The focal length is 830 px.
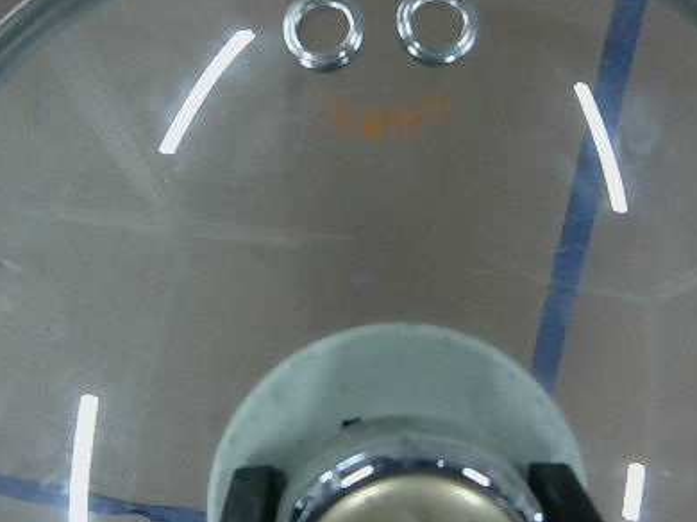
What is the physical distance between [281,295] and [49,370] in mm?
92

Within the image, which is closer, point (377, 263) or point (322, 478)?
point (322, 478)

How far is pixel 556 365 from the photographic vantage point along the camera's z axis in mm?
304

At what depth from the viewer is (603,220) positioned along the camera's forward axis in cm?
28.5

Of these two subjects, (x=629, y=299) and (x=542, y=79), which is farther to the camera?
(x=629, y=299)

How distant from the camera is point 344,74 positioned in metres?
0.26

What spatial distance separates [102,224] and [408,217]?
0.11m

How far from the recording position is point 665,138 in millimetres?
265

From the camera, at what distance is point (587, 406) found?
1.007 feet

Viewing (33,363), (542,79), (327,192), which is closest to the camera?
(542,79)

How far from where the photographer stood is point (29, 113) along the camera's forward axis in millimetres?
253

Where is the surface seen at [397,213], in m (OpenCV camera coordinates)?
(0.017, -0.017, 0.287)

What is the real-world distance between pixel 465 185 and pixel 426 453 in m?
0.16

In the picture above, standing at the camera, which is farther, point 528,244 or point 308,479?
point 528,244

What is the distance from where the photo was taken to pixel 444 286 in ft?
0.97

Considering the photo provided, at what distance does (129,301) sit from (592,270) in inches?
6.51

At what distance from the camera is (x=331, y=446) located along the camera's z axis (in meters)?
0.14

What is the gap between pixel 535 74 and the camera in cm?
26.1

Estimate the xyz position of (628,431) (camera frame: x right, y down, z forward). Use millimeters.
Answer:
(102, 62, 307)

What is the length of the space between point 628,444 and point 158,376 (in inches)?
6.91

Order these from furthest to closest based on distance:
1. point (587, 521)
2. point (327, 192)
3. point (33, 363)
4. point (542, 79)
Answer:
point (33, 363), point (327, 192), point (542, 79), point (587, 521)

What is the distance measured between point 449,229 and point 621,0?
0.09 meters

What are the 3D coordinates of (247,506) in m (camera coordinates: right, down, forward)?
(-0.017, 0.041, 0.141)
